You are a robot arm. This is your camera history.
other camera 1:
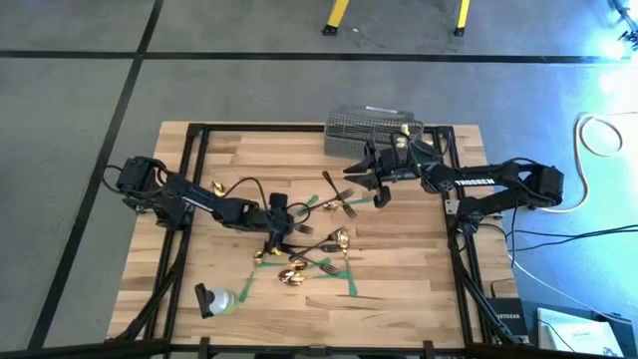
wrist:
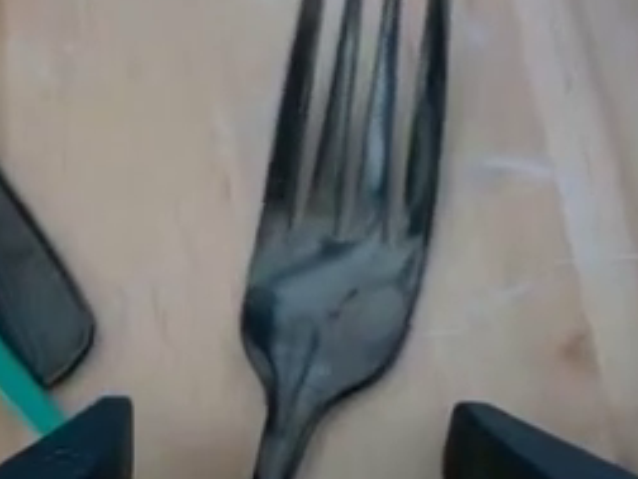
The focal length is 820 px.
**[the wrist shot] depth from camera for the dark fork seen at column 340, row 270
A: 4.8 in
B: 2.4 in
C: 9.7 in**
A

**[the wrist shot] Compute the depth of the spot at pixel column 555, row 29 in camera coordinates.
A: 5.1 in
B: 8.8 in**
A

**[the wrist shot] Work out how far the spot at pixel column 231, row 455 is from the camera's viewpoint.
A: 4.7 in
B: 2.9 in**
A

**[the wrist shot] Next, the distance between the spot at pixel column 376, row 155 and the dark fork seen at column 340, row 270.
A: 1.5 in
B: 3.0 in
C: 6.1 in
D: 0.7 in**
D

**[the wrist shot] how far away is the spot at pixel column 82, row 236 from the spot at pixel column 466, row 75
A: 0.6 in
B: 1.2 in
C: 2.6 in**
C

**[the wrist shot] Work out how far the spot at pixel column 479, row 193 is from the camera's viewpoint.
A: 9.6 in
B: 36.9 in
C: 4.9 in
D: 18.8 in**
C

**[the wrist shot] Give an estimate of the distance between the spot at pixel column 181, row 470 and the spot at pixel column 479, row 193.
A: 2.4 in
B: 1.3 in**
A

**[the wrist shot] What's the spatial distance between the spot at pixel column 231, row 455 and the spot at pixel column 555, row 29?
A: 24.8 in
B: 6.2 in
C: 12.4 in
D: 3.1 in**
D

